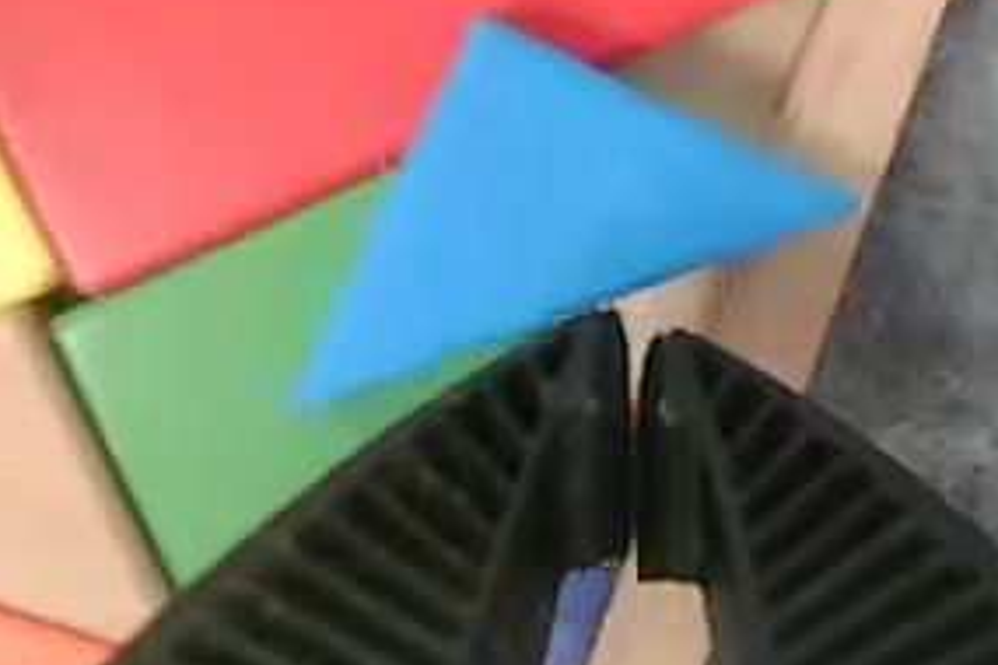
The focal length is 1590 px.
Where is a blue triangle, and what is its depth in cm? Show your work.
Location: (555, 190)
Edge pixels: (478, 27), (579, 311)
Apparent size = √((579 − 478)² + (311 − 27)²) = 301 px
Physical size ≈ 2.4 cm
Depth = focal length × physical size ÷ apparent size = 1590 × 2.4 ÷ 301 = 12.7 cm
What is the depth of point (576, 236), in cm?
12.7
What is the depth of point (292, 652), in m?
0.092
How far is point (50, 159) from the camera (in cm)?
13.4
